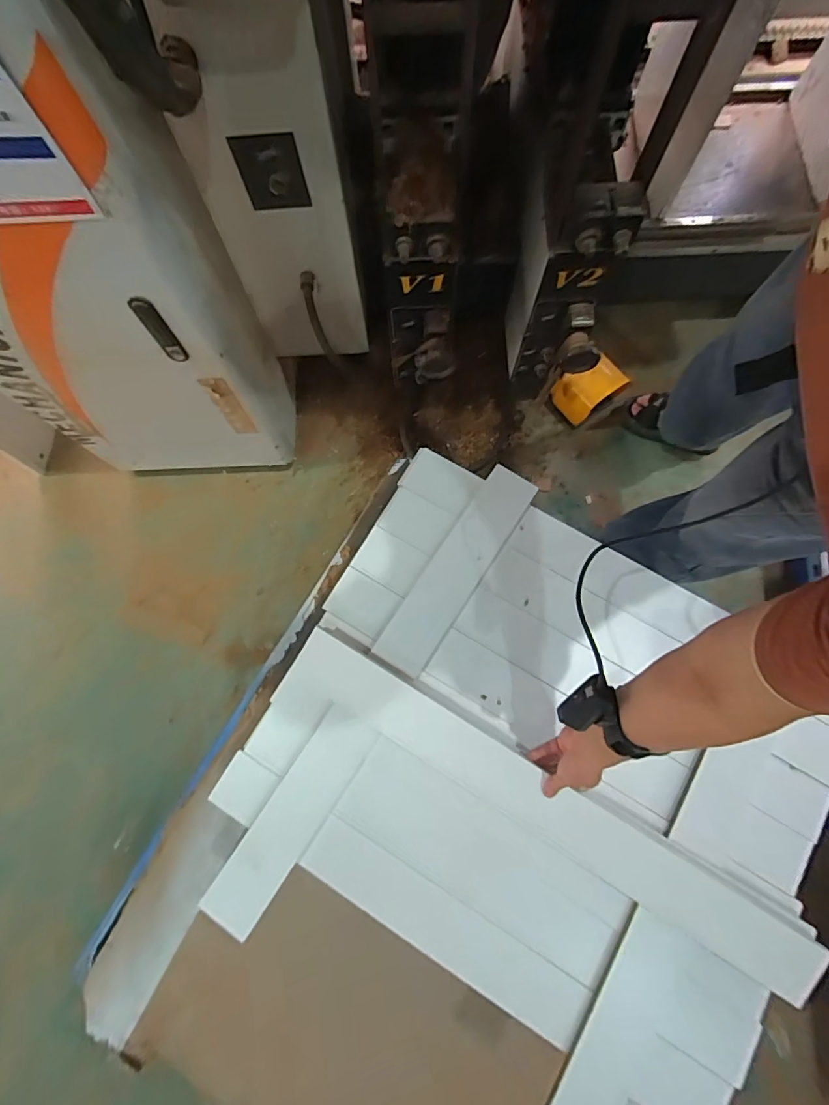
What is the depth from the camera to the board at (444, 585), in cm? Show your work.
Opposite edges: (517, 476), (392, 666)
Physical size across the line of sight ≈ 36.4 cm
Apparent size = √((517 − 392)² + (666 − 476)²) = 227 px
Focal length ≈ 480 px
Distance from the camera = focal length × physical size ÷ apparent size = 480 × 36.4 ÷ 227 = 77.0 cm
